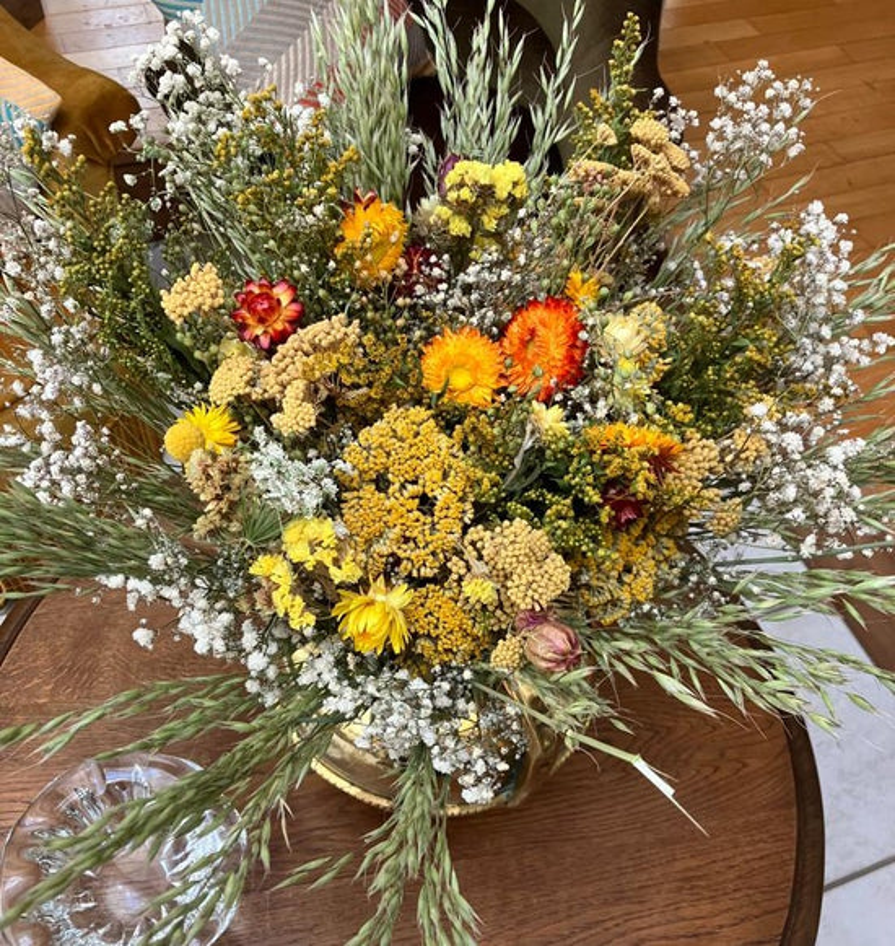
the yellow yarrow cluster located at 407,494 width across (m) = 0.090
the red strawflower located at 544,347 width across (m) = 0.047
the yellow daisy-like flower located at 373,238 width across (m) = 0.051
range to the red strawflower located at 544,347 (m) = 0.784
